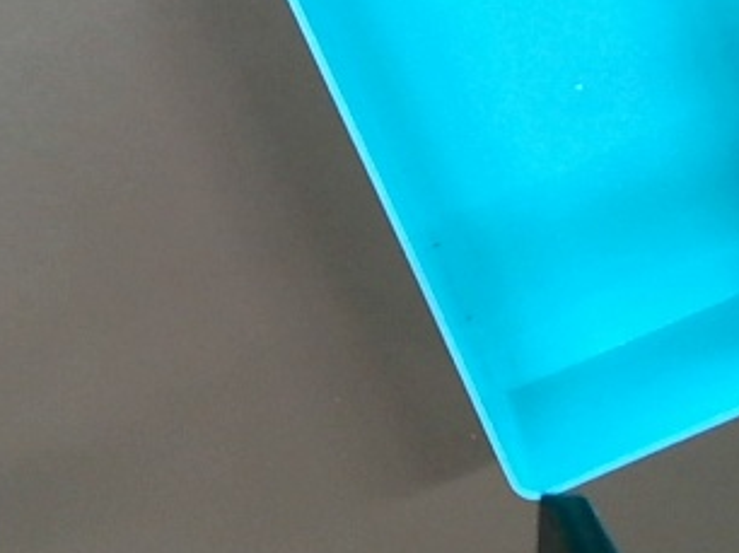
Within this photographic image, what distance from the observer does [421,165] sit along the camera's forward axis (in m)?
0.522

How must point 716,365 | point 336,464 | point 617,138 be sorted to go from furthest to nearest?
point 336,464 > point 617,138 > point 716,365

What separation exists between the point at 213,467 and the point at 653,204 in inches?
11.83

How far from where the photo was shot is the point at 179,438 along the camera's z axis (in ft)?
1.861

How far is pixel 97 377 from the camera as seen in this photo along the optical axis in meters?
0.556

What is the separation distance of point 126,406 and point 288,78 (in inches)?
8.57

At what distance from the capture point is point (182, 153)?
52.0 cm

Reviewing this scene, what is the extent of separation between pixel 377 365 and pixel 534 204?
0.430 feet

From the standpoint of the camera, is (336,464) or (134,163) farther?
(336,464)

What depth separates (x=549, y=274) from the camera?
1.783 feet

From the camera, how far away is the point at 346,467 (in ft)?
1.886

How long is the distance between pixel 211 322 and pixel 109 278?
0.064 m

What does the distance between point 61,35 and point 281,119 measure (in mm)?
130

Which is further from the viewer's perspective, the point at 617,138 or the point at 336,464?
the point at 336,464

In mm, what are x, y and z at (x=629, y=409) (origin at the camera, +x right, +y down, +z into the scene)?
(132, 66, 490)

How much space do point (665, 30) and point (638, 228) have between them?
11.2cm

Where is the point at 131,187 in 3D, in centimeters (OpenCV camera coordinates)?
(-13.5, -5.1, 52.4)

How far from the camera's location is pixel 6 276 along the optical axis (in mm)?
537

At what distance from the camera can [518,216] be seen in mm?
533

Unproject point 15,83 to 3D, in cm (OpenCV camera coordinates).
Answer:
(-19.8, -10.8, 50.6)

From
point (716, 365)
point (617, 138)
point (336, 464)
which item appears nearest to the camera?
point (716, 365)

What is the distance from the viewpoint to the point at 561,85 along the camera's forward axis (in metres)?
0.513

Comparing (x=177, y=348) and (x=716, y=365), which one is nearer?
(x=716, y=365)
